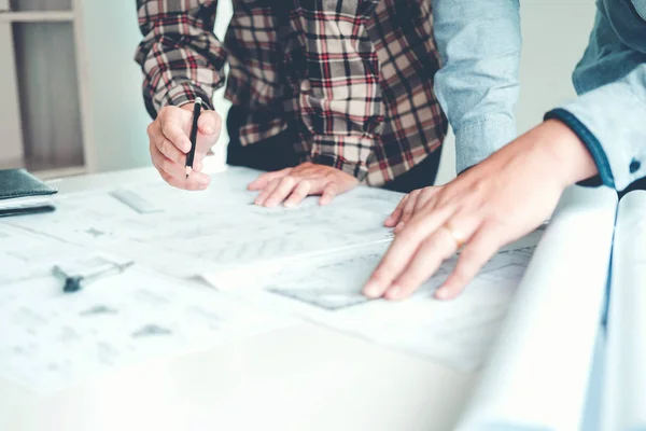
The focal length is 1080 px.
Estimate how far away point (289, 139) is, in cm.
181.2
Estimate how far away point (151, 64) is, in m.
1.730
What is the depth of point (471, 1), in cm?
142.8
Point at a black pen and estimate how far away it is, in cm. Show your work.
Pixel: (193, 136)
Edge pixels: (187, 177), (198, 97)
Span in pixels = √((198 − 187)² + (177 − 97)²) = 81 px
Real span ≈ 10.5 cm
Distance from the camera = focal length × real span ÷ span in pixels = 1080 × 10.5 ÷ 81 = 140.0 cm
